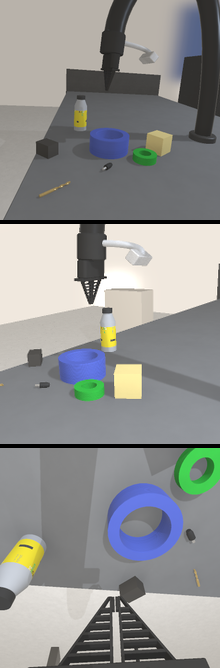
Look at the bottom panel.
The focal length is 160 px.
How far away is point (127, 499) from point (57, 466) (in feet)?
0.351

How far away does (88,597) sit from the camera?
170.8 centimetres

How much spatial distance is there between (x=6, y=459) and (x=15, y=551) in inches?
4.86

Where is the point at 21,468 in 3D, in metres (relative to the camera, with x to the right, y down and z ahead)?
(-0.119, -0.121, 0.224)

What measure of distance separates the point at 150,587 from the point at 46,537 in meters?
0.253

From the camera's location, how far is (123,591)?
1.160 ft

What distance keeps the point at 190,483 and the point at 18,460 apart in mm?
234

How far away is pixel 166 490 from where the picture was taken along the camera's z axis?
0.245 metres

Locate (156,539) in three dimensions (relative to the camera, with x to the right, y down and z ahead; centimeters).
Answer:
(7.8, -3.1, 26.8)

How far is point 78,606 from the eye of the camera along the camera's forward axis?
1.802 m

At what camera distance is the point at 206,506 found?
0.261 metres

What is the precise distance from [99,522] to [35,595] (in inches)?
64.23

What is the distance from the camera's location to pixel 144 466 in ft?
0.735

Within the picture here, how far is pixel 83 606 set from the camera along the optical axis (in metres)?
1.805

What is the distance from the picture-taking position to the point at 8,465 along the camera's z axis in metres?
0.222

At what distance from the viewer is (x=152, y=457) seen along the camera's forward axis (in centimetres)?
21.7

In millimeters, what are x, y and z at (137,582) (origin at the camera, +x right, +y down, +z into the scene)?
(59, 53, 345)

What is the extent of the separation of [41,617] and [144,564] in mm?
1921

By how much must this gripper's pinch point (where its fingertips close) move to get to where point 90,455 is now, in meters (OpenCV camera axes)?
(-0.030, -0.171, 0.071)
